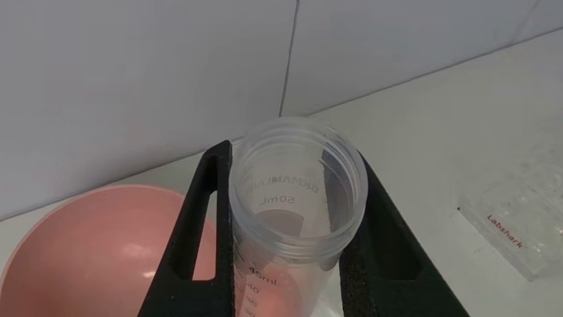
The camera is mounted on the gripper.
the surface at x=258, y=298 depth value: 11.1 centimetres
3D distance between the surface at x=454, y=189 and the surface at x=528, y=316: 13.3 centimetres
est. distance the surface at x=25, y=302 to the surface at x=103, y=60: 18.0 centimetres
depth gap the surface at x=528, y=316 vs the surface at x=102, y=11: 8.6 centimetres
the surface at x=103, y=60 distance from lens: 30.0 centimetres
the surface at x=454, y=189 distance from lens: 44.2 centimetres
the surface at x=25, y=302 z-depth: 25.9 centimetres
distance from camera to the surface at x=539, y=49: 63.1 centimetres
